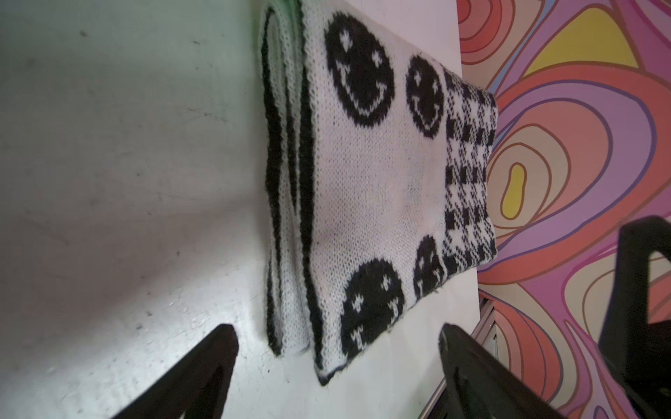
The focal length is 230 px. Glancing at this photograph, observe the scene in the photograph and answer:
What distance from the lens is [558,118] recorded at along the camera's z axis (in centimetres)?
35.2

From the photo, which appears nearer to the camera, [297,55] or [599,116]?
[297,55]

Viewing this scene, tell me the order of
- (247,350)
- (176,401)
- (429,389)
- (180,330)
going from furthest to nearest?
(429,389), (247,350), (180,330), (176,401)

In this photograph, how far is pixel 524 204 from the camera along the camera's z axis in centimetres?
40.3

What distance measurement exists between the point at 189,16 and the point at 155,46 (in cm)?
2.6

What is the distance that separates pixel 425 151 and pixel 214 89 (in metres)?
0.156

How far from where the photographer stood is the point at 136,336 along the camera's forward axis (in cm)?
11.2

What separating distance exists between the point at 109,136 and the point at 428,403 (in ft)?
1.294

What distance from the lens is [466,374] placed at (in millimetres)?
77

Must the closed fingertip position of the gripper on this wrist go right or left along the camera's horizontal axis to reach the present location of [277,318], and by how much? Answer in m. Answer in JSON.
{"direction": "left", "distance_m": 0.037}

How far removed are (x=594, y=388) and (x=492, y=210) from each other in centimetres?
30.6

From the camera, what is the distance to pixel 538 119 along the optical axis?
1.209ft

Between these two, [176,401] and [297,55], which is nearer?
[176,401]

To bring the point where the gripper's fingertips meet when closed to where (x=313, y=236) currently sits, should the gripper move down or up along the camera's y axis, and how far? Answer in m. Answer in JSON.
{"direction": "up", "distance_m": 0.034}

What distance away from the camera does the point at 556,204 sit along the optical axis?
14.65 inches

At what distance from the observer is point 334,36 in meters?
0.129

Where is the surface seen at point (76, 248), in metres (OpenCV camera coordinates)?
(-0.110, 0.017, 0.099)

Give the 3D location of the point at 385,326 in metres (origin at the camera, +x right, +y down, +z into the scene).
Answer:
(0.033, 0.075, 0.157)

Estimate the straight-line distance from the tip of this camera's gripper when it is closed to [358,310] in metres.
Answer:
0.054

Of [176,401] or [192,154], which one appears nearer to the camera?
[176,401]

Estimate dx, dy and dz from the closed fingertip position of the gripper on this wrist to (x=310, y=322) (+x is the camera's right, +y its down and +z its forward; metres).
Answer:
(-0.015, 0.013, 0.042)

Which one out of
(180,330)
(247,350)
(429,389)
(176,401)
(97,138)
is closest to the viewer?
(176,401)

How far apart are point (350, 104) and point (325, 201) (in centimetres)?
5.6

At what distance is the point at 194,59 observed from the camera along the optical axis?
12.7 cm

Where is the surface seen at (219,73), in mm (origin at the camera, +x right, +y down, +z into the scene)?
(-67, -72, 135)

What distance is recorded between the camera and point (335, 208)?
137 mm

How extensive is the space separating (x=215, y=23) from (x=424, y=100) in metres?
0.155
